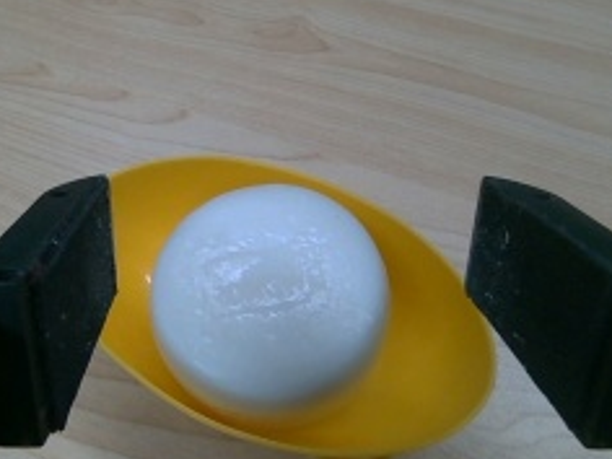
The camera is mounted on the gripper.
**Question:** Suppose a robot must pull the bowl @ (442,372), not push it, so it ends up further off-centre in the image. Which side of the bowl @ (442,372) should the gripper hold, right or left?
**Answer:** right

**Question:** Was the camera aimed too far right to have the bowl @ (442,372) centred?
**Answer:** no

